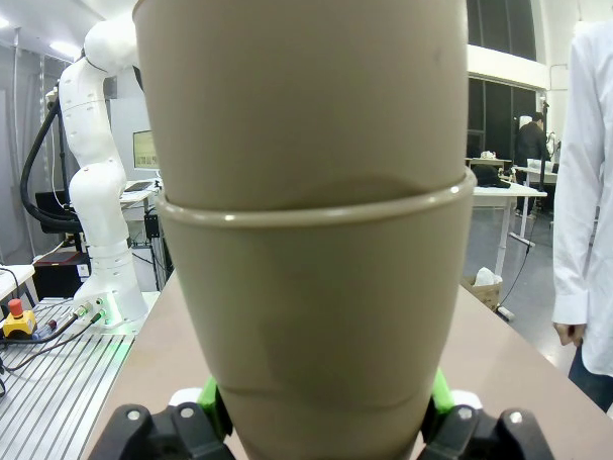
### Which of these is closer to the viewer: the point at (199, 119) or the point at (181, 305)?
The point at (199, 119)

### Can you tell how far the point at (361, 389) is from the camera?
7.1 cm

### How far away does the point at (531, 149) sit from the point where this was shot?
380.2 cm

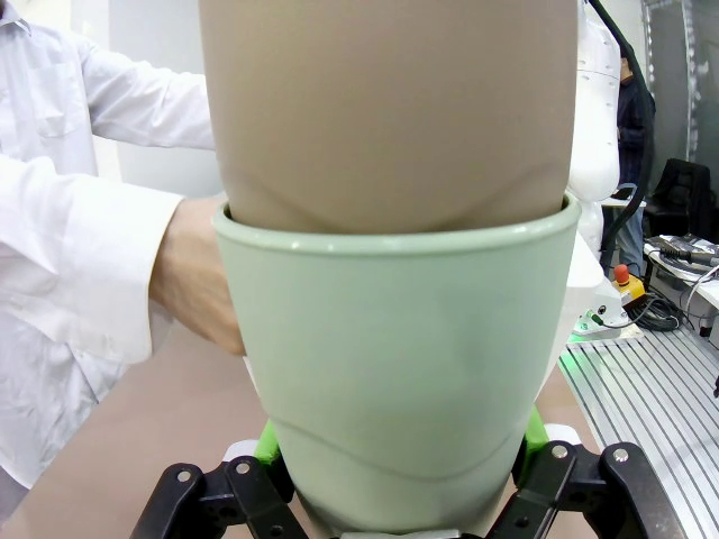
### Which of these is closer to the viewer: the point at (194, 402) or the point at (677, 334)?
The point at (194, 402)

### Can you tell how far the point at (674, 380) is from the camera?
60.4 cm

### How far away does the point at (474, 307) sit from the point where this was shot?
6.0 cm

